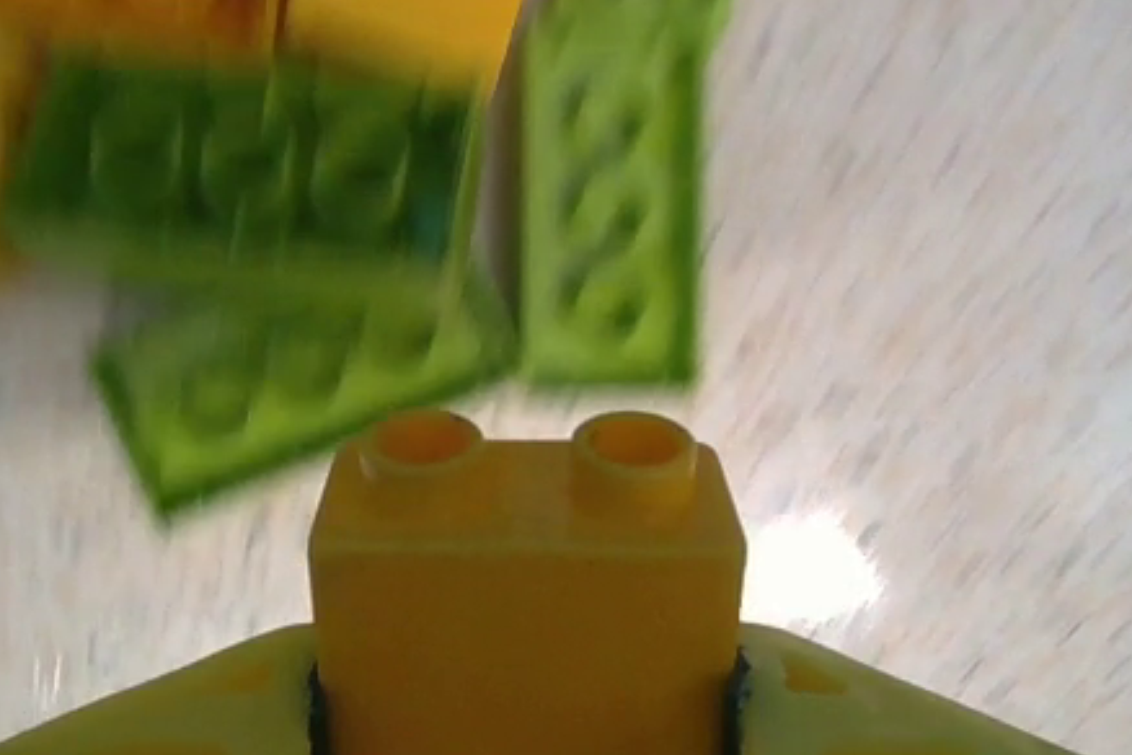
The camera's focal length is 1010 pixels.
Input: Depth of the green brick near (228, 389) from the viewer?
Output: 16 cm
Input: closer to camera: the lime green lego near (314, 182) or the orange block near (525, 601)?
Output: the orange block
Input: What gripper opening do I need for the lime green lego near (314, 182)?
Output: 3 cm
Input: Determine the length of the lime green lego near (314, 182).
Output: 6 cm
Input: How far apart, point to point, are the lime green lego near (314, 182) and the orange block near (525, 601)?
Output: 9 cm
